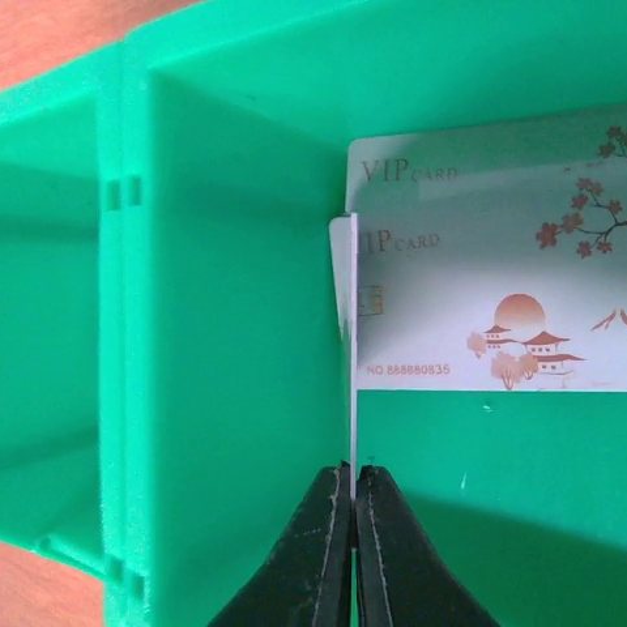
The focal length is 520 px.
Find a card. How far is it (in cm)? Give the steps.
Pixel: (500, 284)
Edges: (497, 170), (503, 390)
Size in the image = sqrt((503 - 497)^2 + (390 - 170)^2) = 220 px
True size ≈ 5.8 cm
Distance from the camera = focal length * true size / size in the image = 520 * 5.8 / 220 = 13.7 cm
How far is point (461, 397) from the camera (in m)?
0.154
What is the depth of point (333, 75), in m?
0.110
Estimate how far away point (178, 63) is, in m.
0.105
